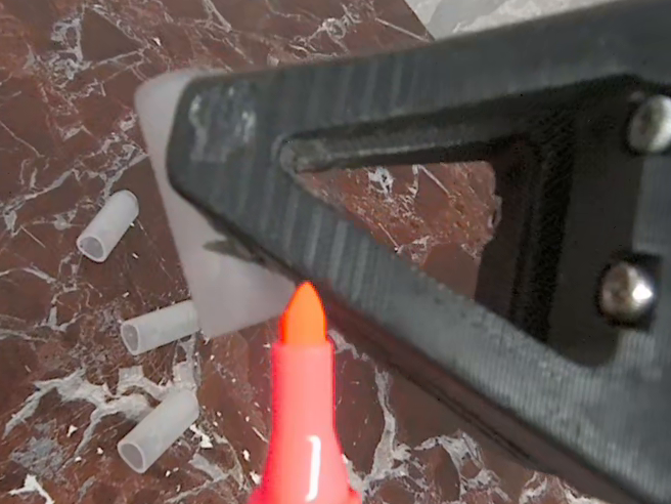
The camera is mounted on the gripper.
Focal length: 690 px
Query: What is the Euclidean distance between the point at (x=203, y=166) and the point at (x=205, y=15)?
A) 435 mm B) 215 mm
Result: A
Query: Camera-to-point at (x=3, y=116) range?
A) 685 mm B) 341 mm
Result: B
Query: how far away is the point at (x=159, y=496) from the camera in this shot
A) 155 mm B) 278 mm
Result: B
Query: How far from the camera would you say the point at (x=203, y=166) is?
A) 92 mm B) 62 mm C) 137 mm
Result: A
Query: Would you say the point at (x=228, y=79) or the point at (x=479, y=503) is farther from the camera?
A) the point at (x=479, y=503) B) the point at (x=228, y=79)
Result: A
Query: I'd like to know which is nearer the camera: the point at (x=621, y=59) or the point at (x=205, y=15).
A) the point at (x=205, y=15) B) the point at (x=621, y=59)
Result: B
